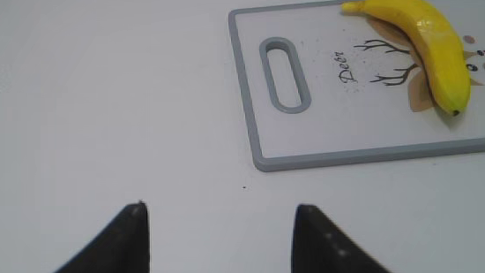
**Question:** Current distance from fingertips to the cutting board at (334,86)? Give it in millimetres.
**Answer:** 355 mm

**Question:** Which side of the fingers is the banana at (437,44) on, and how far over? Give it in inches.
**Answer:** right 8.7 in

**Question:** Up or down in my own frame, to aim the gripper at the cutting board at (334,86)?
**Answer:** down

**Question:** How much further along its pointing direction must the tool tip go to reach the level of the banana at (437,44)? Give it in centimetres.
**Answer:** 33.5 cm

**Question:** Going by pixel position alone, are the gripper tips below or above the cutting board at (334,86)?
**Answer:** below

